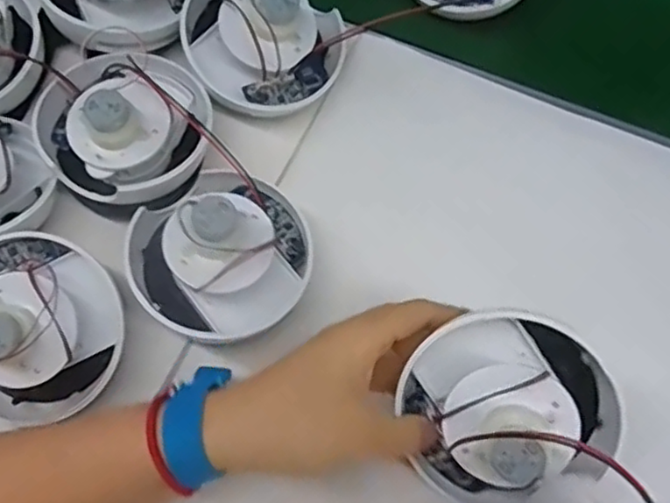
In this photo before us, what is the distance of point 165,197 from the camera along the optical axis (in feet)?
1.33

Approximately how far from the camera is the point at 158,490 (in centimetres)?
32.2

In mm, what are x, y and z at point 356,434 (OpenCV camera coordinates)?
(10, 90, 329)

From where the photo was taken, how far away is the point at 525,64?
2.613 feet

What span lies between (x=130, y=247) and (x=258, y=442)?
0.463 ft

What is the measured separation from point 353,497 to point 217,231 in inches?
6.66

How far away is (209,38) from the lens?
43.5 centimetres

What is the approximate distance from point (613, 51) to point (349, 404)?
0.64m

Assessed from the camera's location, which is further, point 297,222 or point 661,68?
point 661,68

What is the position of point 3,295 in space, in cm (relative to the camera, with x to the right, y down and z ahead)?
(-18.3, 2.4, 35.7)

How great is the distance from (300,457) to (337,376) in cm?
4.3

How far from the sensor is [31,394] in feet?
1.24

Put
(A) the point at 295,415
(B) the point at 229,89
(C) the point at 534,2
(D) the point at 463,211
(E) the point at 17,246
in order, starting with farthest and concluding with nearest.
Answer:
1. (C) the point at 534,2
2. (D) the point at 463,211
3. (B) the point at 229,89
4. (E) the point at 17,246
5. (A) the point at 295,415

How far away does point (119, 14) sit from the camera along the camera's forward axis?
458mm

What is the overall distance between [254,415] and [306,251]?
11.6cm

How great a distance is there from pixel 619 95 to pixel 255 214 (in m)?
0.59

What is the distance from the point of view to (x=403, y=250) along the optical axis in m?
0.51

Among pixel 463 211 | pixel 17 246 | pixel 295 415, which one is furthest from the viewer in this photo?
pixel 463 211

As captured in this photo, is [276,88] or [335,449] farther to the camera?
[276,88]

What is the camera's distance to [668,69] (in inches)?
31.05

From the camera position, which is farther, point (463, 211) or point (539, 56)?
point (539, 56)

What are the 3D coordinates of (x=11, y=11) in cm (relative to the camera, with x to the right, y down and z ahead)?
(-22.5, -16.7, 45.0)

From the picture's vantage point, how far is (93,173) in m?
0.39
